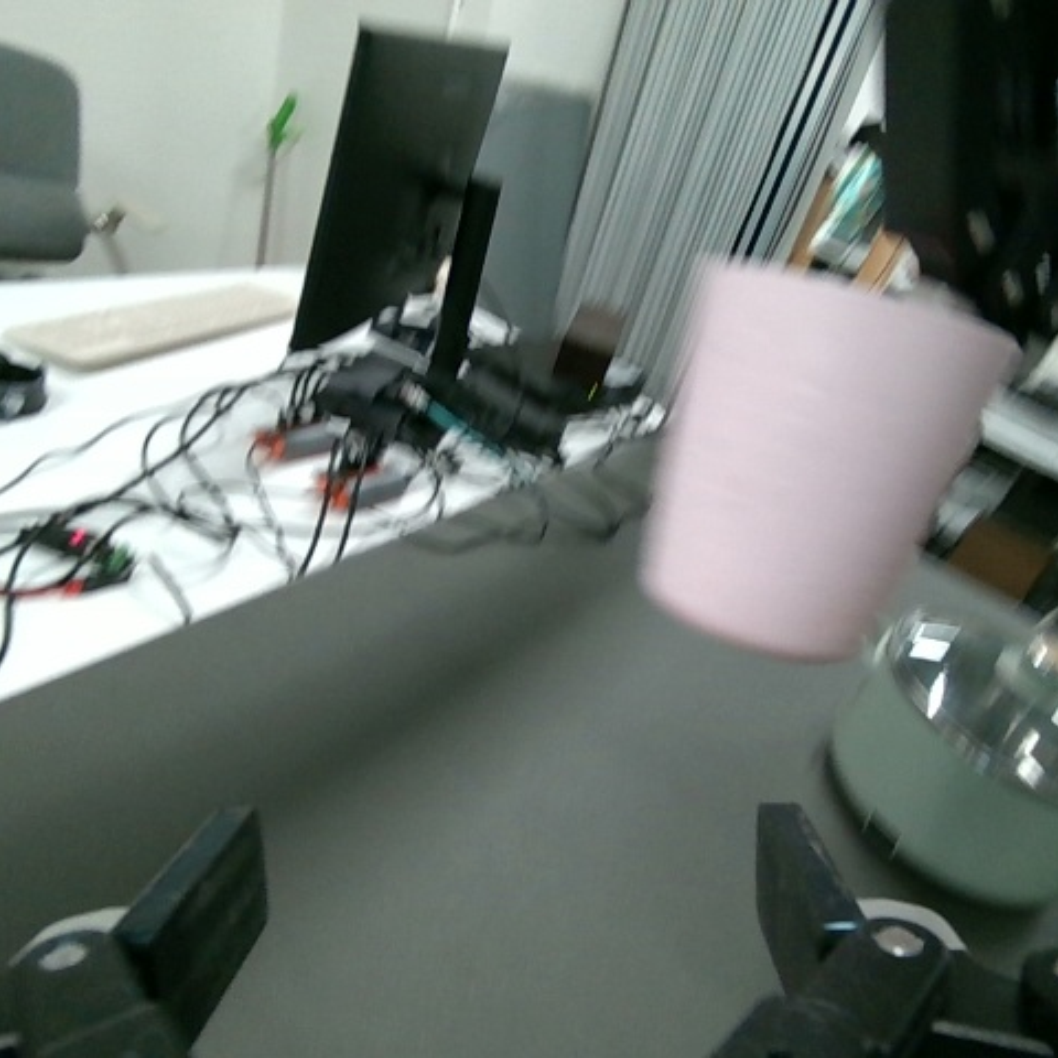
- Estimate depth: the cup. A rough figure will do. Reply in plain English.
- The camera is 0.22 m from the cup.
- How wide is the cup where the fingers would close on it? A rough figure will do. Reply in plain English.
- roughly 0.08 m
